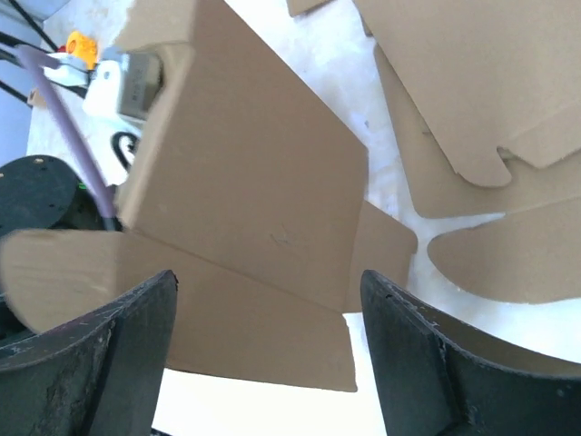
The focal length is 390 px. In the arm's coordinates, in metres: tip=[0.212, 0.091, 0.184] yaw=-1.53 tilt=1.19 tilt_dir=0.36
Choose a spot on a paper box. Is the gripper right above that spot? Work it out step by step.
Paper box: pixel (245, 213)
Spot straight below the gripper: (420, 289)
Gap right in the image ~ -0.041 m
Gap up in the image ~ 0.036 m
Image right, in the arm's axes = (cos(yaw), sin(yaw)) = (cos(-1.53), sin(-1.53)) = (0.041, -0.999)
Image up, in the arm's axes = (-sin(yaw), cos(yaw)) = (0.999, 0.041)
Move = gap right * image right + gap up * image up = -0.041 * (0.041, -0.999) + 0.036 * (0.999, 0.041) = (0.034, 0.042) m
Target = tip + move = (0.212, 0.091) + (0.034, 0.042) = (0.246, 0.133) m
Length of the move = sqrt(0.034**2 + 0.042**2) = 0.054 m
Lined up (within 0.02 m)? 0.054 >= 0.02, so no
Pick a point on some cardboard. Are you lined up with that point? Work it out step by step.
Cardboard: pixel (531, 74)
Spot straight below the gripper: (420, 289)
Gap right in the image ~ 0.087 m
Gap up in the image ~ 0.138 m
Image right, in the arm's axes = (cos(yaw), sin(yaw)) = (cos(-1.53), sin(-1.53)) = (0.041, -0.999)
Image up, in the arm's axes = (-sin(yaw), cos(yaw)) = (0.999, 0.041)
Move = gap right * image right + gap up * image up = 0.087 * (0.041, -0.999) + 0.138 * (0.999, 0.041) = (0.141, -0.081) m
Target = tip + move = (0.212, 0.091) + (0.141, -0.081) = (0.353, 0.010) m
Length of the move = sqrt(0.141**2 + (-0.081)**2) = 0.163 m
Lined up (within 0.02 m)? 0.163 >= 0.02, so no
